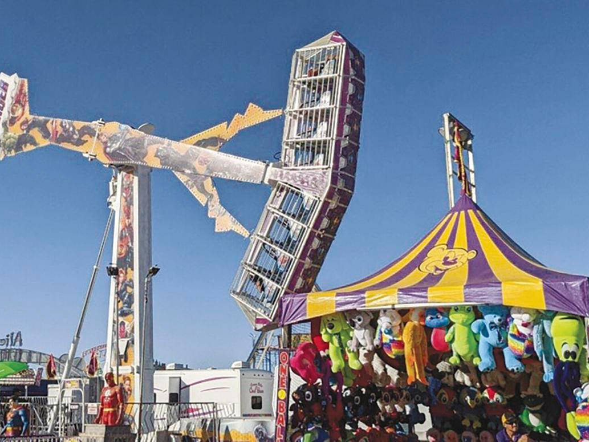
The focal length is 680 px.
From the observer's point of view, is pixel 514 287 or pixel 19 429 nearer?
pixel 514 287

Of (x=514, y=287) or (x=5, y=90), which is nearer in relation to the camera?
(x=514, y=287)

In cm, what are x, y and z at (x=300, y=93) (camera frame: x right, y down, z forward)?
(18, -410, 2191)

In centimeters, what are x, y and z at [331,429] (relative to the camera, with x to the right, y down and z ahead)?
(79, 441, 1441)

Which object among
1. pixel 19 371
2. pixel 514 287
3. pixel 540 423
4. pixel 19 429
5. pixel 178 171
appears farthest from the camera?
pixel 178 171

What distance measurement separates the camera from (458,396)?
1559 cm

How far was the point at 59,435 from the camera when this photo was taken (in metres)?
20.0

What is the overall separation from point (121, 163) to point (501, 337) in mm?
17945

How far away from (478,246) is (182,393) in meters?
18.8

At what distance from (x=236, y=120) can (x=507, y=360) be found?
54.7 ft

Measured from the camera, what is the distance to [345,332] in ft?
43.3

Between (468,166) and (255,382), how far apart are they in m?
14.7

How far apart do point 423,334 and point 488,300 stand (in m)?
1.65

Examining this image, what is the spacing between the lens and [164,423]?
22.8m

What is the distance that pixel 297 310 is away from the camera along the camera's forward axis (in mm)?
13438

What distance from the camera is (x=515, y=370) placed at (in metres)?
11.4

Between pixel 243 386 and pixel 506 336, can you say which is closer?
pixel 506 336

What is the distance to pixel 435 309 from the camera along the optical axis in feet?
39.5

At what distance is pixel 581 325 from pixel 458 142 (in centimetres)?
658

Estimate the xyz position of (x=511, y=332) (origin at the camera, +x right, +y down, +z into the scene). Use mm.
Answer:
(3563, 1833, 11157)

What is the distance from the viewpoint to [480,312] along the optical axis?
1161 centimetres

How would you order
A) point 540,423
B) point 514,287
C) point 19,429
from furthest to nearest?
point 19,429 > point 540,423 > point 514,287

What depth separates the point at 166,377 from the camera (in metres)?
29.2
